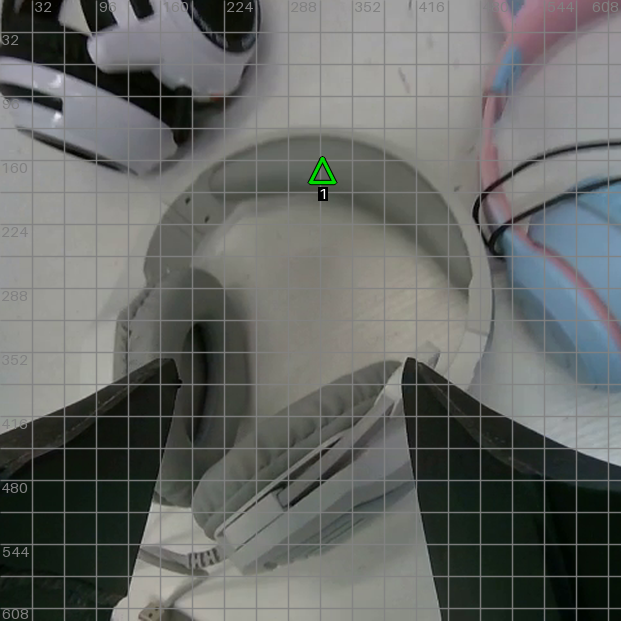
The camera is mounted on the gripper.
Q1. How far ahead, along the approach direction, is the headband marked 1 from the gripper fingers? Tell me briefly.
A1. Roughly 13.6 cm.

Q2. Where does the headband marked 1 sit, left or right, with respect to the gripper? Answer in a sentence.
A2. That's right.

